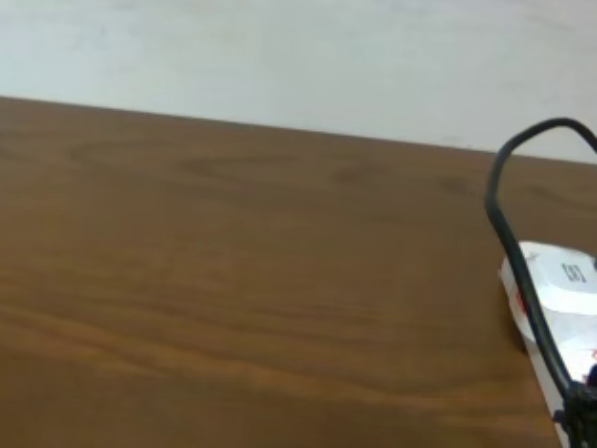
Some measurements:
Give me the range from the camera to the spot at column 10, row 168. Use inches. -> 19.3in.
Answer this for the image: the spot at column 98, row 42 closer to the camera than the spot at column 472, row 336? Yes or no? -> No.
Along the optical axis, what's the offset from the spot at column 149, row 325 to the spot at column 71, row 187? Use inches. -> 4.9in.
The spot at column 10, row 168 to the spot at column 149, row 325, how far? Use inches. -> 9.1in.
